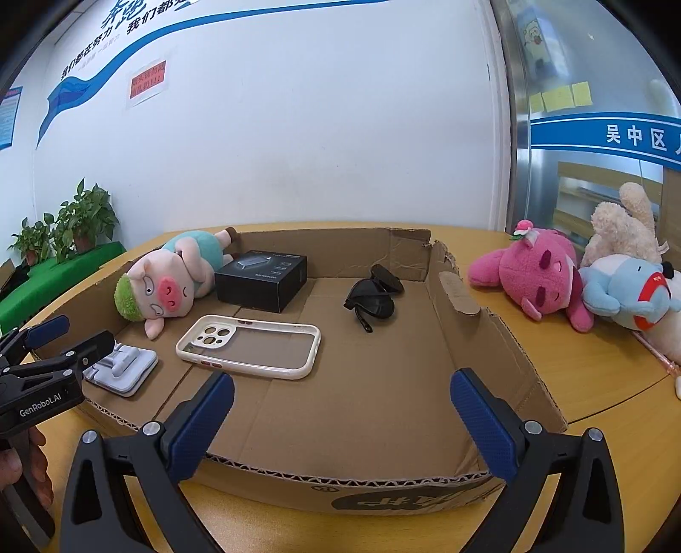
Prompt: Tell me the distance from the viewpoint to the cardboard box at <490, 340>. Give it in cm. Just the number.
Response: 16.8

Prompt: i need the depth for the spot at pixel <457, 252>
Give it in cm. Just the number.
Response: 55.6

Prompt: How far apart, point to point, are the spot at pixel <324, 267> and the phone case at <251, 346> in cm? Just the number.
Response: 18.8

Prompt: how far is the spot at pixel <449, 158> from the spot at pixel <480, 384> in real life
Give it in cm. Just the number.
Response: 87.0

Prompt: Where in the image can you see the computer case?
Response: not in frame

